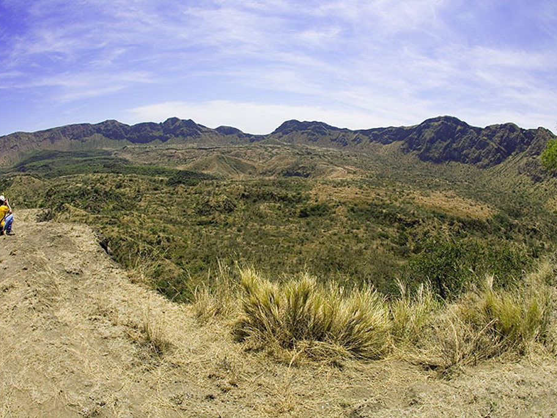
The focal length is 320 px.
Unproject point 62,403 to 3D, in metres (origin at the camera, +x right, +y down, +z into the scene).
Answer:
(-2.18, 1.95, 3.08)

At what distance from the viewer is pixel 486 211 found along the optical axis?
4690 centimetres

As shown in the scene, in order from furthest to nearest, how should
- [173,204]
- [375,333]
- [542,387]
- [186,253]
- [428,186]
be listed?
[428,186] > [173,204] > [186,253] > [375,333] > [542,387]

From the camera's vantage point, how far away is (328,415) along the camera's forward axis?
297 cm

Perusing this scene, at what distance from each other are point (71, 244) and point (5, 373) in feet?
14.0

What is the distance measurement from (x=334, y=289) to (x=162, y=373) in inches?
99.0

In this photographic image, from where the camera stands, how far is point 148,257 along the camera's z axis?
283 inches

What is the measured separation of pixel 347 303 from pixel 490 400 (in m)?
1.76

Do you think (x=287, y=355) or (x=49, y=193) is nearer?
(x=287, y=355)

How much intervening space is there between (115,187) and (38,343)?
53.4m

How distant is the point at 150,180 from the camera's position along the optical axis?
6054cm

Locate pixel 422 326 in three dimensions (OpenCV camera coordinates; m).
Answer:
(1.97, 1.61, 4.40)

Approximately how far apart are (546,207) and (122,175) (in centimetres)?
7888

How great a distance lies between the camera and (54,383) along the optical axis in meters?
3.30

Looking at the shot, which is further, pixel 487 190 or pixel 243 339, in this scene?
pixel 487 190

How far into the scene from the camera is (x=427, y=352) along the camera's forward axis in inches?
151

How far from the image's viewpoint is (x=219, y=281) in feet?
17.4

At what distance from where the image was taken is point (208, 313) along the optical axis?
4929mm

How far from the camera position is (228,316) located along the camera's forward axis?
15.7 ft

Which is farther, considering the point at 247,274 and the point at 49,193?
the point at 49,193

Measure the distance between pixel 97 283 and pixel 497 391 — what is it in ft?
20.0

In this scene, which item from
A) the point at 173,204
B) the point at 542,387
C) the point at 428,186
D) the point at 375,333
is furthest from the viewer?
the point at 428,186

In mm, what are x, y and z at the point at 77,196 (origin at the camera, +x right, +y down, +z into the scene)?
(-29663, -1885, 45326)
